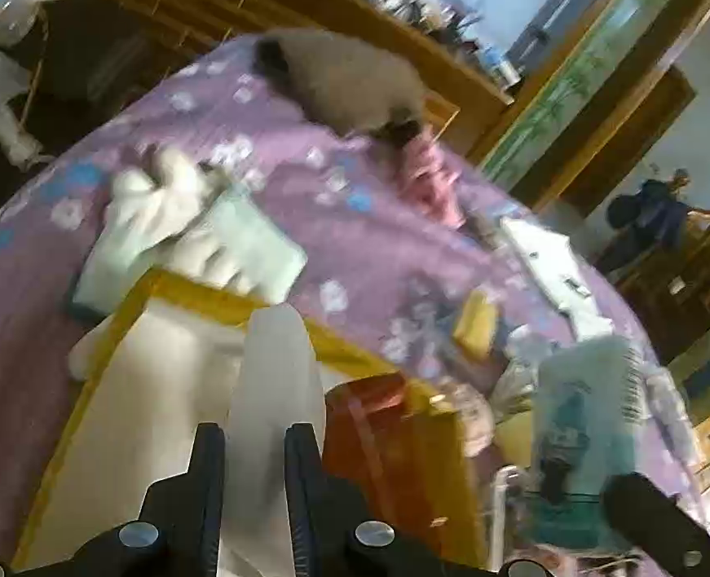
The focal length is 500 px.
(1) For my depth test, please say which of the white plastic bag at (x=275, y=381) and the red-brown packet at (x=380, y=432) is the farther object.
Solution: the red-brown packet
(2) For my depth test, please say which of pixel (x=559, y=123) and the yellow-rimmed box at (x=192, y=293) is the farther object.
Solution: pixel (x=559, y=123)
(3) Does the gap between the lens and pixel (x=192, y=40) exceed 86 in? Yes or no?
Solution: no
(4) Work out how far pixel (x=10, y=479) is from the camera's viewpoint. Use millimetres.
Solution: 134 mm
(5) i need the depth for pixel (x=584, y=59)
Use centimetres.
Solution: 120.6 cm
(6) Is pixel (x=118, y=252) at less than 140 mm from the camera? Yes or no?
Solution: no
